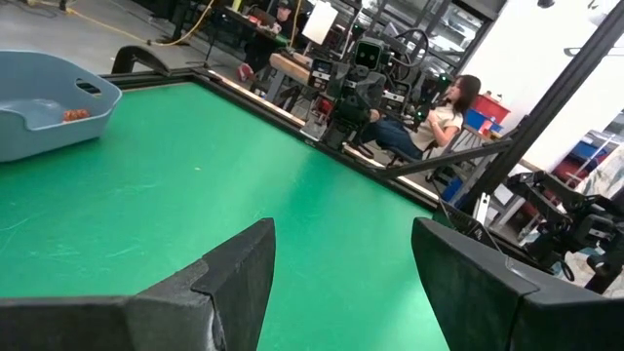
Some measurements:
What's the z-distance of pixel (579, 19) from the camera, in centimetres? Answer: 345.4
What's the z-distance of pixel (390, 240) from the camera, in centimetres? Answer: 54.5
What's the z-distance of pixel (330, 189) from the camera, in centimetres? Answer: 59.6
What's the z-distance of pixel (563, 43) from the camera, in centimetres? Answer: 353.0
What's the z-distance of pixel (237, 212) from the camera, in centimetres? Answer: 39.0
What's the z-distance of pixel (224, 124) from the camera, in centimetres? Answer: 61.3
